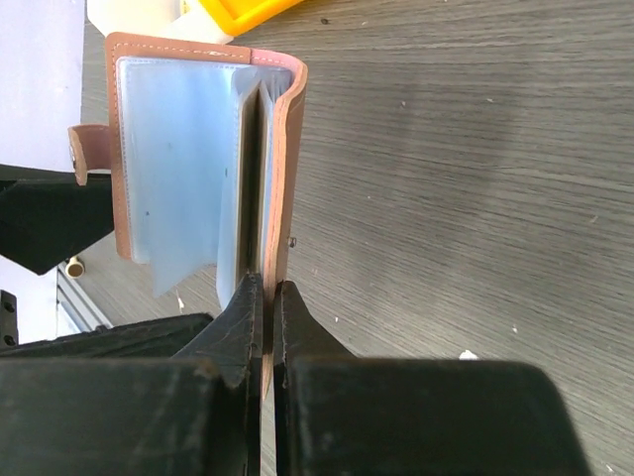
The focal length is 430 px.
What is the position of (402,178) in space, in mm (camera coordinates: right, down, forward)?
(45, -31, 231)

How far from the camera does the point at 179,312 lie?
1.332 ft

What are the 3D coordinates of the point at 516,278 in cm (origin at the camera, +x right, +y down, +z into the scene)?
(8.7, 1.8, 19.5)

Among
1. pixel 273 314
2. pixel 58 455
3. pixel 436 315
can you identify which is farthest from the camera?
pixel 436 315

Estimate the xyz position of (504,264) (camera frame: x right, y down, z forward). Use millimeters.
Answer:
(83, 12, 198)

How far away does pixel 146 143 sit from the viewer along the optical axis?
0.573 feet

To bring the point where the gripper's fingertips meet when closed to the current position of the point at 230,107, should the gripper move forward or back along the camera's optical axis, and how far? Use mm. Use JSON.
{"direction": "forward", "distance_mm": 20}

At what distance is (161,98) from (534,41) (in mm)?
155

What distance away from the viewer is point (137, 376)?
0.032 metres

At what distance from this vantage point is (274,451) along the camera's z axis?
0.063 metres

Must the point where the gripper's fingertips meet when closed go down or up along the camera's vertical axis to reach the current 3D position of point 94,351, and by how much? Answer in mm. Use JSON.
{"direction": "down", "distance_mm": 18}

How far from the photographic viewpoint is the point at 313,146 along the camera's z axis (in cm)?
27.2

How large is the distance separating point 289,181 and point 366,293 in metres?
0.144

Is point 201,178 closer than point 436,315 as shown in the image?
Yes

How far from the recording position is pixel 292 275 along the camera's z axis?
0.959ft

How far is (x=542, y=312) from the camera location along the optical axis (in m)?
0.189

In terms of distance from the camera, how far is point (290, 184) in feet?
0.402

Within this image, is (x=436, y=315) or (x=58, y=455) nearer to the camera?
(x=58, y=455)

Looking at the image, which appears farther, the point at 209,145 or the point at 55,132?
the point at 55,132

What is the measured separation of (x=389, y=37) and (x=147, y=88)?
0.434 ft

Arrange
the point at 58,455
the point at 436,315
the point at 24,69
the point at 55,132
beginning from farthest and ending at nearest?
the point at 55,132 → the point at 24,69 → the point at 436,315 → the point at 58,455

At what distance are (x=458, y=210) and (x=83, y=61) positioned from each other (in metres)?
0.553

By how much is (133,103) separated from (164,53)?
2.4 cm

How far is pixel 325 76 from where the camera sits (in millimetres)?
262

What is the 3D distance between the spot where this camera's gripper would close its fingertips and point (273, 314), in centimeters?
3.5

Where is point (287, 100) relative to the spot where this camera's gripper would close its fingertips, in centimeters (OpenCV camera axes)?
(0.8, -5.4, -3.4)

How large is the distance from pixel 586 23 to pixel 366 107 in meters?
0.104
